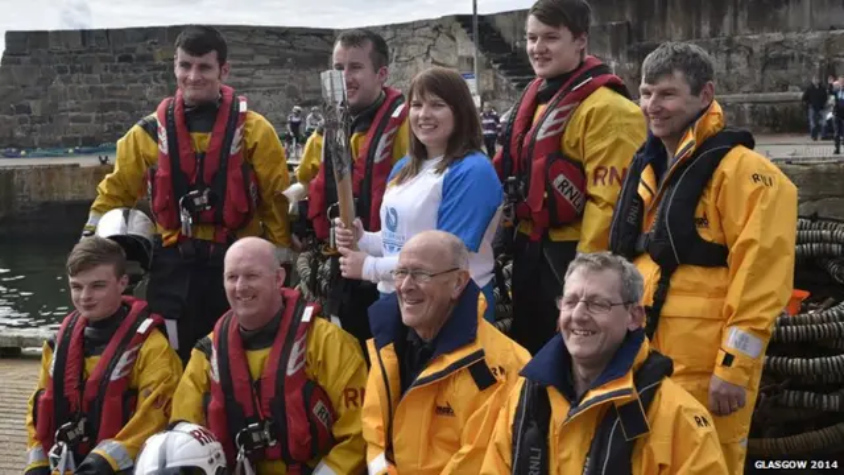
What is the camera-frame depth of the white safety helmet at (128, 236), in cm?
451.6
